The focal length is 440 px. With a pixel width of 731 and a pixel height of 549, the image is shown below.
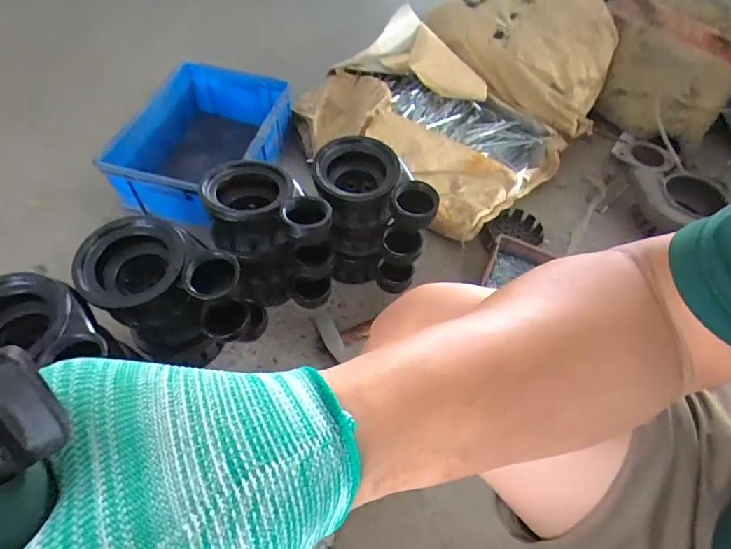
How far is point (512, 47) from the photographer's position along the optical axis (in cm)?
123.4

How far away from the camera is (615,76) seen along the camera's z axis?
44.76 inches

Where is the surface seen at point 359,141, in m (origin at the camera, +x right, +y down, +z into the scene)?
(-0.010, -0.225, 0.742)

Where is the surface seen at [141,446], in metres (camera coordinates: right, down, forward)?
(-0.060, 0.046, 0.117)

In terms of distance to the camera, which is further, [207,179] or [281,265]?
[281,265]

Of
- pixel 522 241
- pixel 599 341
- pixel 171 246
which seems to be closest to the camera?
pixel 599 341

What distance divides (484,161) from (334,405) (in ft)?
3.19

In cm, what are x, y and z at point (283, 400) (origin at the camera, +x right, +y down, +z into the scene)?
(-2.6, 4.0, 14.1)

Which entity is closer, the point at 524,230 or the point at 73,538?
the point at 73,538

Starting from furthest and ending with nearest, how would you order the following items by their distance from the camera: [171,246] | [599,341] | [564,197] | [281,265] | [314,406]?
1. [564,197]
2. [281,265]
3. [171,246]
4. [599,341]
5. [314,406]

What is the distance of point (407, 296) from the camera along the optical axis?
1.186ft

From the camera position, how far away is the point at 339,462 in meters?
0.14

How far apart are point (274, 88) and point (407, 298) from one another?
86.9 cm

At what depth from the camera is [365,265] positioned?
867mm

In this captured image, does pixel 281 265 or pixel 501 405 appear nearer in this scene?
pixel 501 405

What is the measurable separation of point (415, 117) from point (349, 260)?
0.52 metres

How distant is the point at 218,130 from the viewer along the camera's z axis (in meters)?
1.17

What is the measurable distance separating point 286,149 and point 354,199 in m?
0.43

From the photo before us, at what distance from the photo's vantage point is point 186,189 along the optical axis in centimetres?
85.6

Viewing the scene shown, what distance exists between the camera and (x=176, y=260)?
61.5 cm

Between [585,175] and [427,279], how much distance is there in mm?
561

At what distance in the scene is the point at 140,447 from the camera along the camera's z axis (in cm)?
11.7
